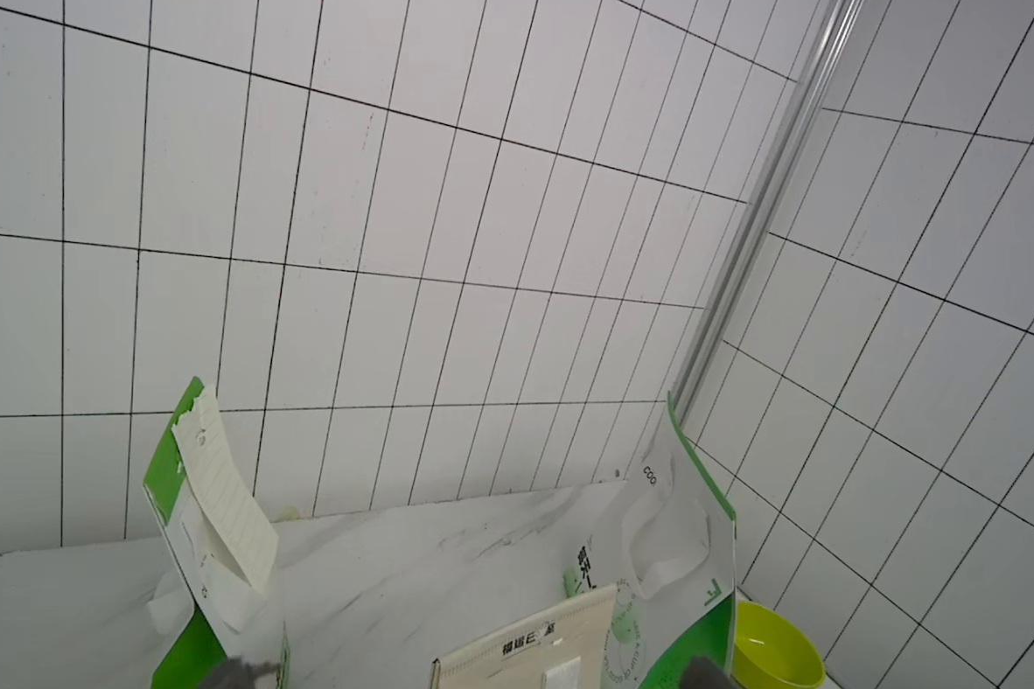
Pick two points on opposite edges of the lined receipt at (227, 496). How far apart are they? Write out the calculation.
Actual size ≈ 13.0 cm
Edge pixels: (189, 410), (266, 585)
Size in the image = √((266 - 189)² + (585 - 410)²) = 191 px
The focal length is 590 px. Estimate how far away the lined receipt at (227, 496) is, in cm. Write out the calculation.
Distance from the camera = focal length · actual size / size in the image = 590 · 13.0 / 191 = 40.2 cm
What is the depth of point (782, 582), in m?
0.841
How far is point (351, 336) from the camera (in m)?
0.668
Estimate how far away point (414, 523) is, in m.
0.758
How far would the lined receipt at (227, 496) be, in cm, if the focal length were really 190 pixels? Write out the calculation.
Distance from the camera = focal length · actual size / size in the image = 190 · 13.0 / 191 = 12.9 cm
